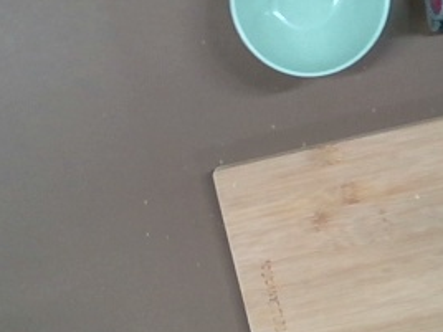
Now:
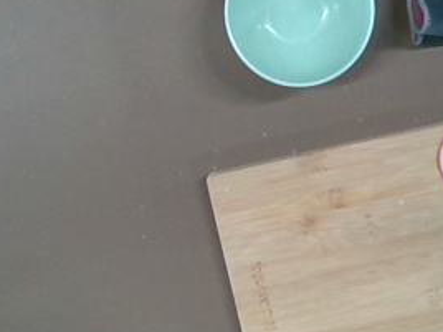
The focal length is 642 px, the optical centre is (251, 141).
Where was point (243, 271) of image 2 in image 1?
[252, 270]
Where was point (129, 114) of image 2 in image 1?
[131, 107]
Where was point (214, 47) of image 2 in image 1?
[219, 35]
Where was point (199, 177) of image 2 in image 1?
[205, 172]
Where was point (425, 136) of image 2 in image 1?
[442, 127]
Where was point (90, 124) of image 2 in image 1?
[90, 117]
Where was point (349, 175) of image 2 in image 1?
[362, 169]
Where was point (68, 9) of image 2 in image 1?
out of view
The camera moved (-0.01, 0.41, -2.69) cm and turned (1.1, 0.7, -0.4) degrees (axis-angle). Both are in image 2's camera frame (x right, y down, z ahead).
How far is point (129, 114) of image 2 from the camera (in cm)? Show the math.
In image 1: (131, 107)
Lens distortion: small
Without the rotation = (131, 107) rotated by (-1.1, -0.7, 0.4) degrees = (123, 118)
Disparity in x = 123 - 129 = -6 px, too small to triangulate
Depth ~ 57.7 cm
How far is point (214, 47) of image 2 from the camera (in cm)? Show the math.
In image 1: (219, 35)
Lens distortion: small
Without the rotation = (219, 35) rotated by (-1.1, -0.7, 0.4) degrees = (212, 47)
Disparity in x = 212 - 214 = -2 px, too small to triangulate
Depth ~ 56.8 cm
